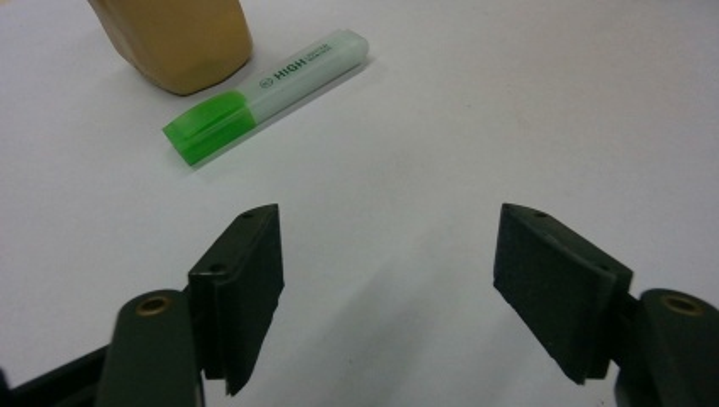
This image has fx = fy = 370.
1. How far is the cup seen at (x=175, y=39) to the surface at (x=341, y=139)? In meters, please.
0.098
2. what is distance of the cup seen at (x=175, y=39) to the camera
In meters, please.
0.186
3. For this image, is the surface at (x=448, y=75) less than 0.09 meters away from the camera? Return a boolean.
false
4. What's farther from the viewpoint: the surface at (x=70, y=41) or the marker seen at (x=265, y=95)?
surface at (x=70, y=41)
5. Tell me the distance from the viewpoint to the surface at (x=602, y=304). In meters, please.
0.066
